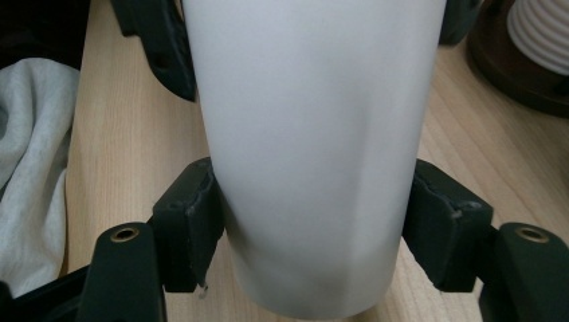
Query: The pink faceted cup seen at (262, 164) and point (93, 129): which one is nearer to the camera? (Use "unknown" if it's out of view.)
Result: unknown
Query: Let me know whether point (58, 129) is farther from the camera than 0.3 m. True or false?
Result: False
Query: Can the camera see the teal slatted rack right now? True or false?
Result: False
Query: Point to any cup. (Use "unknown" if it's out of view.)
Result: (309, 134)
